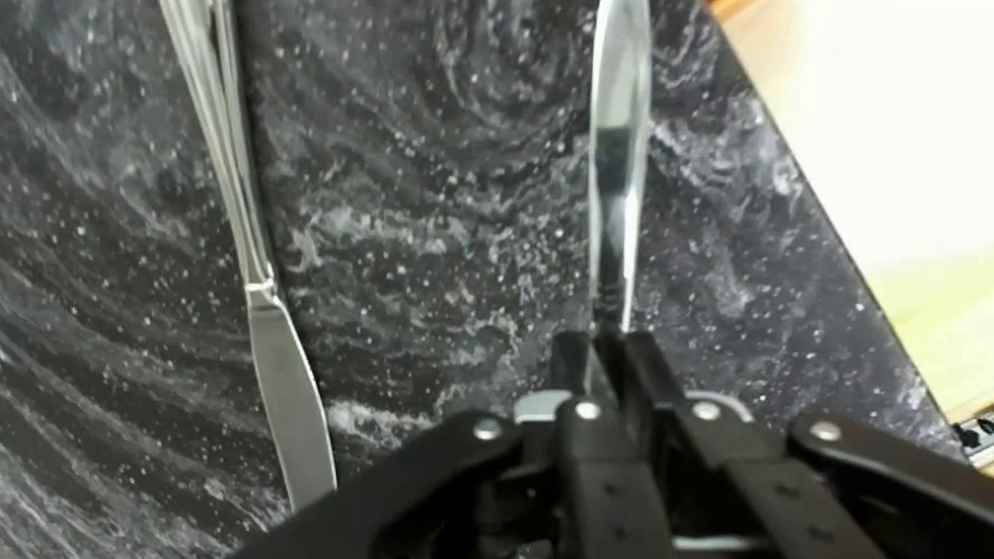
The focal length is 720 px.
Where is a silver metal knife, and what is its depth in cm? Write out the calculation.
Position in the image: (624, 26)
Edge pixels: (589, 144), (647, 147)
Apparent span = sqrt((647 - 589)^2 + (147 - 144)^2) = 58 px
Physical span: about 1.3 cm
Distance from the camera = focal length * physical span / apparent span = 720 * 1.3 / 58 = 16.1 cm
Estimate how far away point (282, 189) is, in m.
0.23
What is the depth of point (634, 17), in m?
0.15
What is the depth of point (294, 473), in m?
0.27
